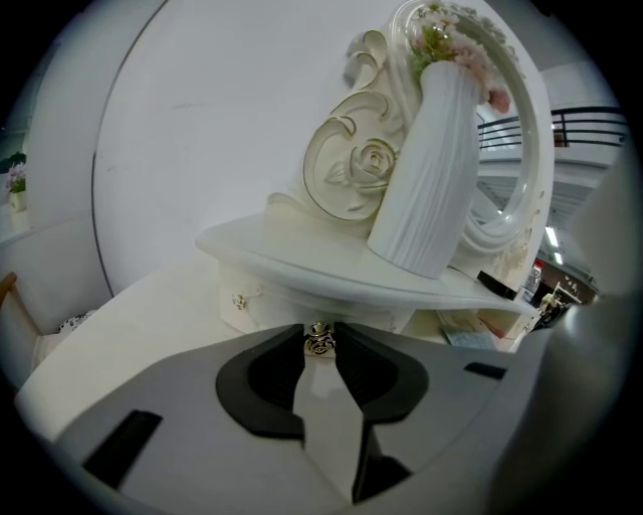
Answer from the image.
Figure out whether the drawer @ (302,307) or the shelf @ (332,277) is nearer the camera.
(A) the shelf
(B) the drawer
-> A
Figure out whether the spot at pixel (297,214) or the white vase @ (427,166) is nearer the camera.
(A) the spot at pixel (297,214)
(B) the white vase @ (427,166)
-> B
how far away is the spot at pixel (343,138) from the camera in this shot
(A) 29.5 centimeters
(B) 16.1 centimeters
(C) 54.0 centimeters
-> B
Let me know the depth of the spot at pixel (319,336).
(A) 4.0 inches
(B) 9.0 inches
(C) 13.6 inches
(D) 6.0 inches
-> A
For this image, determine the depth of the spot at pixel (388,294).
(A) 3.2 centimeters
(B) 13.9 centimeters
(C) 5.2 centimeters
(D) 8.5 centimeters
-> D
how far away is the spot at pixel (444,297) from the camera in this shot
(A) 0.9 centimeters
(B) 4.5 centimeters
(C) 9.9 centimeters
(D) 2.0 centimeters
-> C
